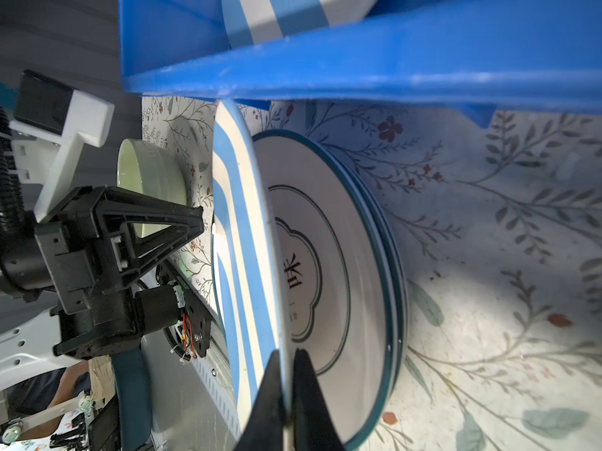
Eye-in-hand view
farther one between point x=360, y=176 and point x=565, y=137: point x=360, y=176
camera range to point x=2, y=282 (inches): 6.6
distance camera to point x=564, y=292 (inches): 4.2
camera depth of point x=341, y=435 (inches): 5.9
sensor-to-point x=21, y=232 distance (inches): 6.8
